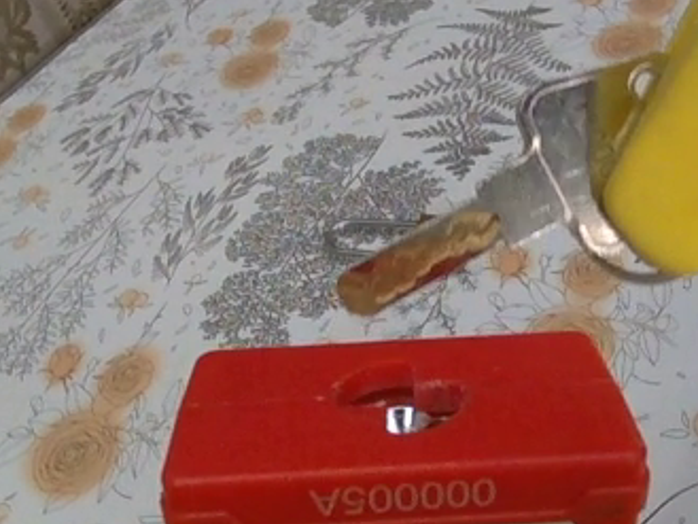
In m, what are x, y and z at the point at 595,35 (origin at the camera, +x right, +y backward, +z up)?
(0.144, -0.483, 0.133)

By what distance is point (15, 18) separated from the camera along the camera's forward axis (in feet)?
2.109

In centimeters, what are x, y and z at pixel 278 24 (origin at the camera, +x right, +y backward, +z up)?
(-4.8, -58.0, 16.3)

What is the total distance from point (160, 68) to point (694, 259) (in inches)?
20.68

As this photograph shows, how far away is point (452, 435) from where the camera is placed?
2.53 inches

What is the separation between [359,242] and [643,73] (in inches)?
12.35

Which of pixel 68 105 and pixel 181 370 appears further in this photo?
pixel 68 105

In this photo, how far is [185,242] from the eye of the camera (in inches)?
17.61

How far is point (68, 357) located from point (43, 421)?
3.7 cm

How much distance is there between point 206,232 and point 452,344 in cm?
38.3

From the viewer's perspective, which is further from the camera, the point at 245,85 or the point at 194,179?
the point at 245,85

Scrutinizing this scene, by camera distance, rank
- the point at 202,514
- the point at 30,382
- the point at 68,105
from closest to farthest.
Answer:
the point at 202,514 < the point at 30,382 < the point at 68,105

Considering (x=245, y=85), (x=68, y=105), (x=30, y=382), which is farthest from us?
(x=68, y=105)

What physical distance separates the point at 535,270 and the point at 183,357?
169mm

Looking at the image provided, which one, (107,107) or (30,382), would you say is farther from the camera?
(107,107)

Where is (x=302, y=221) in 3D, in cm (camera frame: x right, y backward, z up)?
(-2.4, -43.5, 2.1)

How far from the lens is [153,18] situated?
633 mm

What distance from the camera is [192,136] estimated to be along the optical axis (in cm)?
51.4

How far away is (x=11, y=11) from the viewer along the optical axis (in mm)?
639

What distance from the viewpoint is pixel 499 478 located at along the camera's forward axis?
0.201ft

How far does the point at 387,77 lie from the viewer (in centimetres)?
50.6

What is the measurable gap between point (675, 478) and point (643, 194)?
226 millimetres

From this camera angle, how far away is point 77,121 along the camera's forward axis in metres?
0.559
